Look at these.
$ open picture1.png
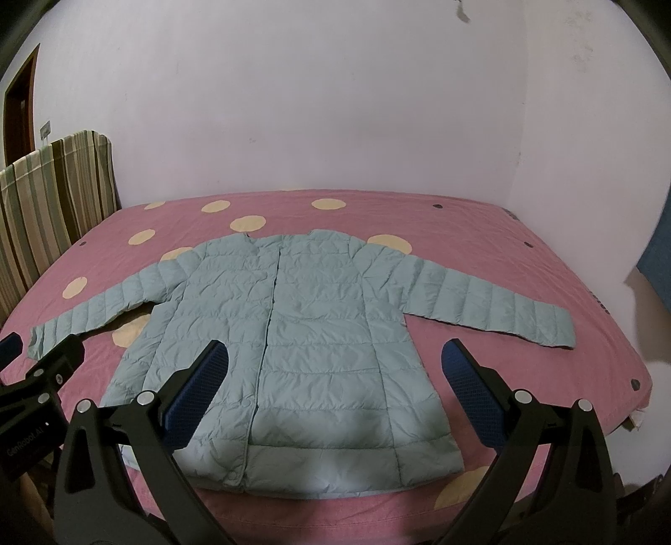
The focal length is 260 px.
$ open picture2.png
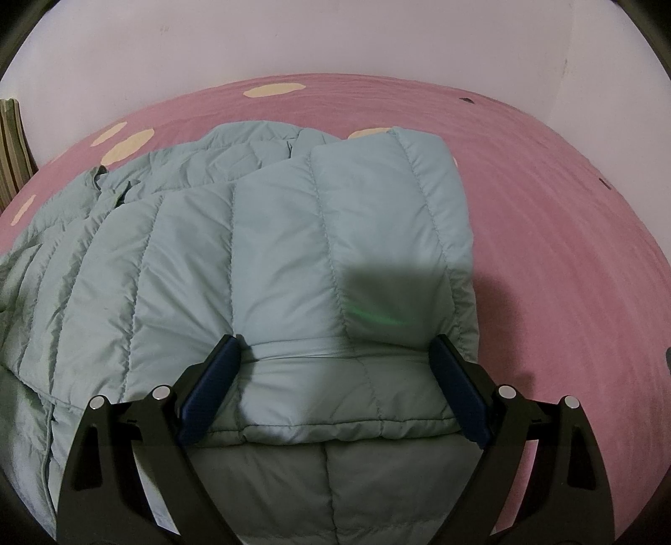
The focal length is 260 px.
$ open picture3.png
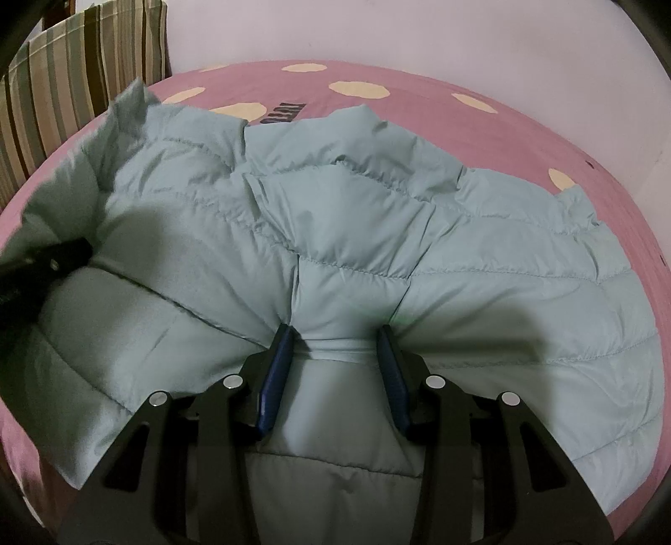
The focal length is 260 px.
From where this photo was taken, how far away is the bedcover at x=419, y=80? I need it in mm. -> approx. 464 millimeters
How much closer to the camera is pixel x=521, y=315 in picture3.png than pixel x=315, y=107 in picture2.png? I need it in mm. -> 182 millimeters
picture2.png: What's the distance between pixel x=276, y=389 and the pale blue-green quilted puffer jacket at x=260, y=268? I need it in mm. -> approx. 56 millimeters
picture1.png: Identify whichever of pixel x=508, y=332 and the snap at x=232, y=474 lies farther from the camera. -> pixel x=508, y=332
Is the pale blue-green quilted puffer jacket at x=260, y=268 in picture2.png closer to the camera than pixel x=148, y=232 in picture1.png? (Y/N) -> Y
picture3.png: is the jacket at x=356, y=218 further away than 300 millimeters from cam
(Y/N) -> N
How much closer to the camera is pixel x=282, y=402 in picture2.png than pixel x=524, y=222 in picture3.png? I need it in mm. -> 44 millimeters
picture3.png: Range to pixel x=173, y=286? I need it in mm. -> approx. 103 millimeters
